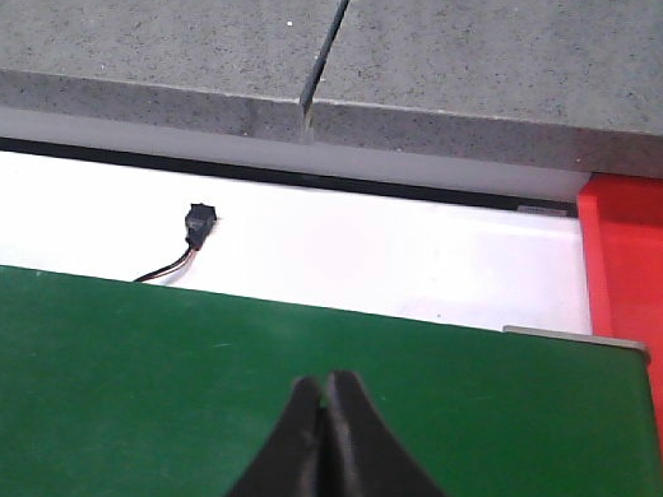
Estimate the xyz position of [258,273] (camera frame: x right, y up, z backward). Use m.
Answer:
(-0.056, -0.019, -0.480)

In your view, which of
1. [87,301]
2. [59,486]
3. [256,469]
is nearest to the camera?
[256,469]

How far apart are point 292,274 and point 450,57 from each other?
21.5 centimetres

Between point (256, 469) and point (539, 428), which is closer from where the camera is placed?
point (256, 469)

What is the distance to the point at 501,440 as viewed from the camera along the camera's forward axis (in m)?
0.316

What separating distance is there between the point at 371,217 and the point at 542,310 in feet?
0.499

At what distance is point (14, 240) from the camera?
507mm

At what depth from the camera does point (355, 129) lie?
480 millimetres

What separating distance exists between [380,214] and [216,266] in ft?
0.465

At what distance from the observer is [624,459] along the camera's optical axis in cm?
30.9

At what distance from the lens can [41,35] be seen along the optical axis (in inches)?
21.18

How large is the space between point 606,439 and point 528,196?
9.81 inches

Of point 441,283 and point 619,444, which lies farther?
point 441,283

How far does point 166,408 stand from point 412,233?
9.94 inches

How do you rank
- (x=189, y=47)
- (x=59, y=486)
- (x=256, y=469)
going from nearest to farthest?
(x=256, y=469), (x=59, y=486), (x=189, y=47)

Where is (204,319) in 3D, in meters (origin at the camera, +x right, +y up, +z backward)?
(-0.074, -0.041, -0.366)

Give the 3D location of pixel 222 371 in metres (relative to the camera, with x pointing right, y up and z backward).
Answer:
(-0.060, -0.067, -0.343)

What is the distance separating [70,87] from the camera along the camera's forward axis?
1.647 feet

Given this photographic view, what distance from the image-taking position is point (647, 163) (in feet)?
1.497

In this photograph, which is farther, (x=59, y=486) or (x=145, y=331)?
(x=145, y=331)

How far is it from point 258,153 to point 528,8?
0.270 meters

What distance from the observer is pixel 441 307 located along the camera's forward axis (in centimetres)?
45.5

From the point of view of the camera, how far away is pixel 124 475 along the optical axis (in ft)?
1.000
